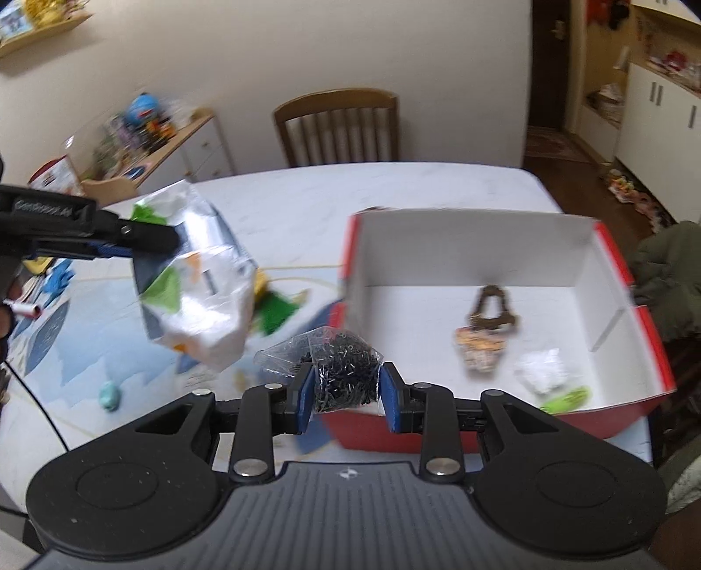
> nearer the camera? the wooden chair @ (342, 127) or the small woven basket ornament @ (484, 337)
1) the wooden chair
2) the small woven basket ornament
2) the small woven basket ornament
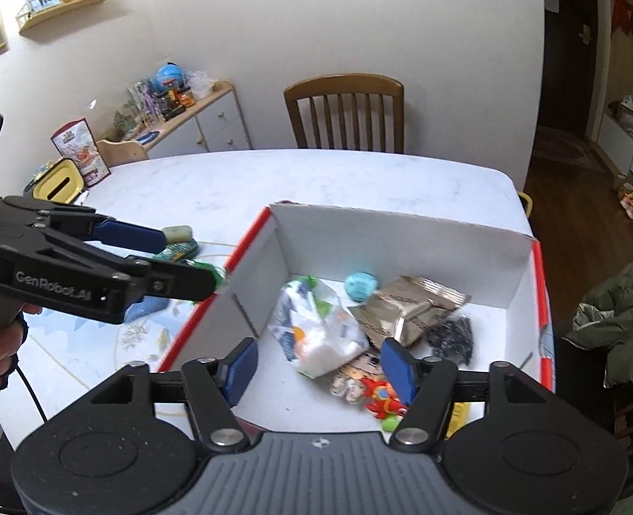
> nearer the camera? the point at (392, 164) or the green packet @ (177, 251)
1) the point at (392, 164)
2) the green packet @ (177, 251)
2) the green packet @ (177, 251)
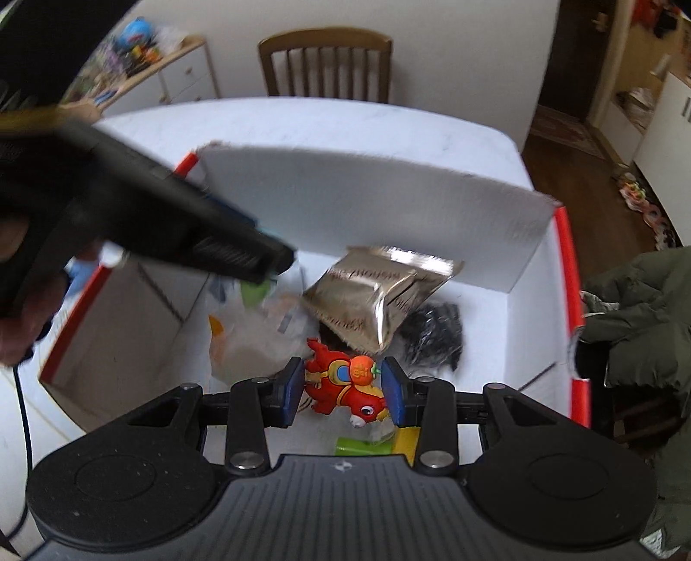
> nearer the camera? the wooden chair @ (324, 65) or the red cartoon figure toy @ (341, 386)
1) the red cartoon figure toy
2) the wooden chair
1) the red cartoon figure toy
